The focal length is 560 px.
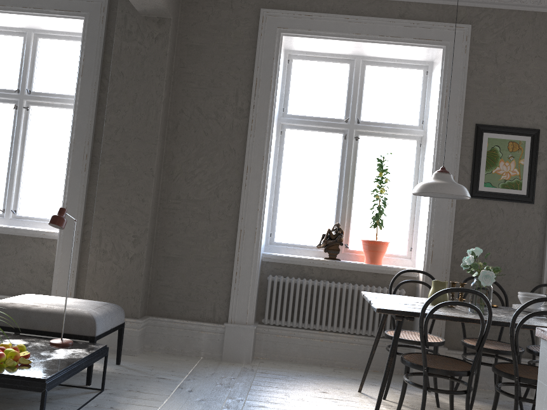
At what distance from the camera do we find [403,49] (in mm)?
4794

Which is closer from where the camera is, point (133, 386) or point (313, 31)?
point (133, 386)

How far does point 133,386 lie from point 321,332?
1.72 metres

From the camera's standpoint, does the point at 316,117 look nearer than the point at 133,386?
No

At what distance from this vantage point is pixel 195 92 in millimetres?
4805

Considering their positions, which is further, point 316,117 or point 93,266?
point 316,117

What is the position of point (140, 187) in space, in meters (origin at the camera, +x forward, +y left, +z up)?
(4.60, 1.08, 0.14)

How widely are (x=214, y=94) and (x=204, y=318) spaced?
6.24 feet

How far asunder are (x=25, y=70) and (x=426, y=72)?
3715mm

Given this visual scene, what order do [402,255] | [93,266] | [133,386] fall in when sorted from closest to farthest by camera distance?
[133,386], [93,266], [402,255]

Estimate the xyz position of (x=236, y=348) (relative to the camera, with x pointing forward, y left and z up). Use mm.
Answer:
(4627, 308, -1181)

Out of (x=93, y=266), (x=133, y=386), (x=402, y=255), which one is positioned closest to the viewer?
(x=133, y=386)

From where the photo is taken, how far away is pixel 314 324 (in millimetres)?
4798

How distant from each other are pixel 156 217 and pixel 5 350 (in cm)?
193

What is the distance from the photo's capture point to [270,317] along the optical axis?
4789mm

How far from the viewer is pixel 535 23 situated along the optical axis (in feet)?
15.2

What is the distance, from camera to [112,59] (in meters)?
4.66

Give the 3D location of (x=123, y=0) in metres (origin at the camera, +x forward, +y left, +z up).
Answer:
(4.68, 1.24, 1.70)

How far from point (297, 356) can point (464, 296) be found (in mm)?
1489

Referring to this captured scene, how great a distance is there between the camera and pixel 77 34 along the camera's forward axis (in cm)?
528

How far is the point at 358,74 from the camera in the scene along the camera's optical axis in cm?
509

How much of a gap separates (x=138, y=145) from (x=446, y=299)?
2.67 meters

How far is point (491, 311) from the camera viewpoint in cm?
308
